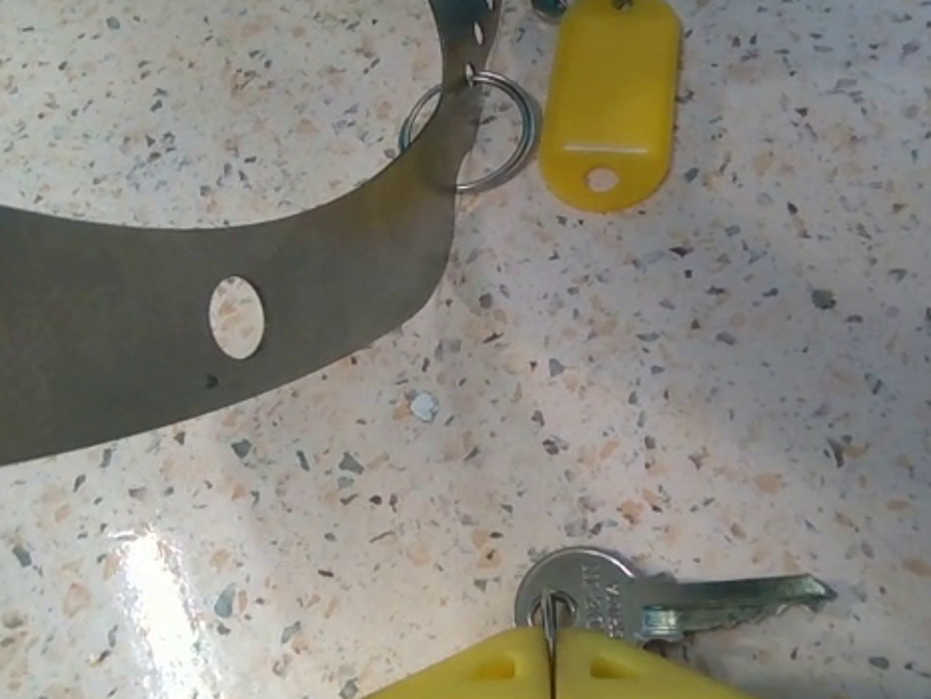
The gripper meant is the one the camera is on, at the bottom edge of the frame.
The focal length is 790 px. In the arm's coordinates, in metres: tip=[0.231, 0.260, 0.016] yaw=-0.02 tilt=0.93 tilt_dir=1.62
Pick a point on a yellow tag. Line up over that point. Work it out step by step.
Yellow tag: pixel (613, 83)
Spot straight below the gripper: (560, 678)
Gap right in the image ≈ 0.011 m
Gap up in the image ≈ 0.094 m
Image right, in the arm's axes = (cos(yaw), sin(yaw)) = (cos(-0.02), sin(-0.02)) = (1.000, -0.020)
Image up, in the arm's axes = (-sin(yaw), cos(yaw)) = (0.020, 1.000)
Move = gap right * image right + gap up * image up = 0.011 * (1.000, -0.020) + 0.094 * (0.020, 1.000) = (0.013, 0.094) m
New position = tip + move = (0.231, 0.260) + (0.013, 0.094) = (0.244, 0.354) m
Length of the move = sqrt(0.013^2 + 0.094^2) = 0.095 m
Lined up before moving (within 0.02 m)? 0.095 >= 0.02, so no
